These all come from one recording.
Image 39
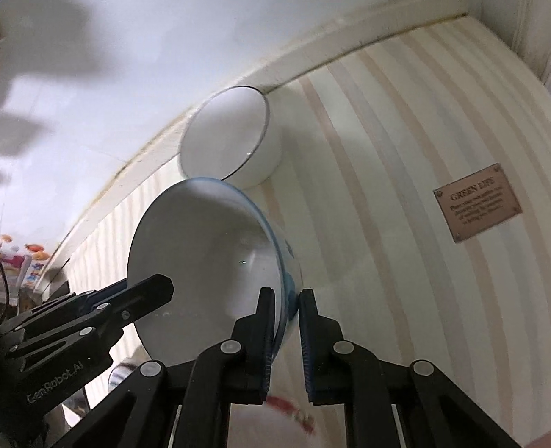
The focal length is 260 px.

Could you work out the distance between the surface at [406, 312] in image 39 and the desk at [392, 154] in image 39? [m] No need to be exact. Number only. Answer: 0.14
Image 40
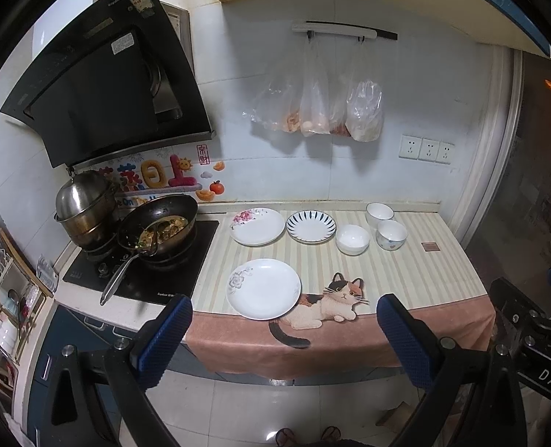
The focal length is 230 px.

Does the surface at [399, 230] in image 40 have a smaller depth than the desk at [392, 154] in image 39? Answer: no
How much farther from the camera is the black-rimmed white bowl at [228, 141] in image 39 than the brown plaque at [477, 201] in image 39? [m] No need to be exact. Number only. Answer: 0.14
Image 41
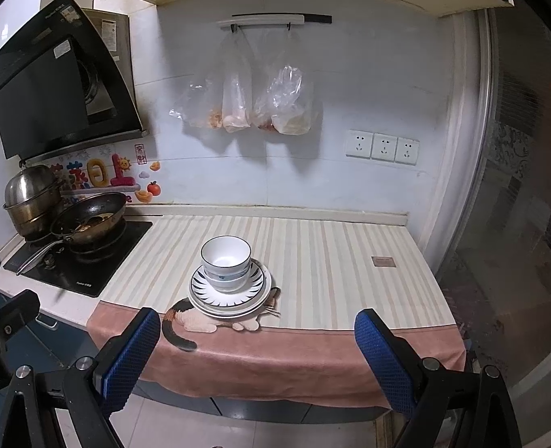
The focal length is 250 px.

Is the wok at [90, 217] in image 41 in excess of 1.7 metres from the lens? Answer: no
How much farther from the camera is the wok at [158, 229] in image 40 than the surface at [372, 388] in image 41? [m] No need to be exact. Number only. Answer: 0.27
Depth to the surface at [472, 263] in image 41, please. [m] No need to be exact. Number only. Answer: 0.65
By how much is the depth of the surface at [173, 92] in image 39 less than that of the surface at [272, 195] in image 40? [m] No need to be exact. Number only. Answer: 0.63
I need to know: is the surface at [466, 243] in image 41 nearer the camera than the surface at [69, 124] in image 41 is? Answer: no
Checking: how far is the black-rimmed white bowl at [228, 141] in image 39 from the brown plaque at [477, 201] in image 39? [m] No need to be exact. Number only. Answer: 0.28
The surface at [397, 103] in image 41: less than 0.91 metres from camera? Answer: yes
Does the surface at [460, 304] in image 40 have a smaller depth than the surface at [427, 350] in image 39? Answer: no
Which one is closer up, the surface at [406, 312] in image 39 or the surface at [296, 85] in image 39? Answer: surface at [406, 312] in image 39
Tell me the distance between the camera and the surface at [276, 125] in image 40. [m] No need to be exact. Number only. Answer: 0.65
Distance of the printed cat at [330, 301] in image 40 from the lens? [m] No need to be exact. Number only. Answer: 0.59
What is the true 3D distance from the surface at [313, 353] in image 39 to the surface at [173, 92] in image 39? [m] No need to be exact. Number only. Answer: 0.33
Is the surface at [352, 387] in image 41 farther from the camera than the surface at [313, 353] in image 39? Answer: yes
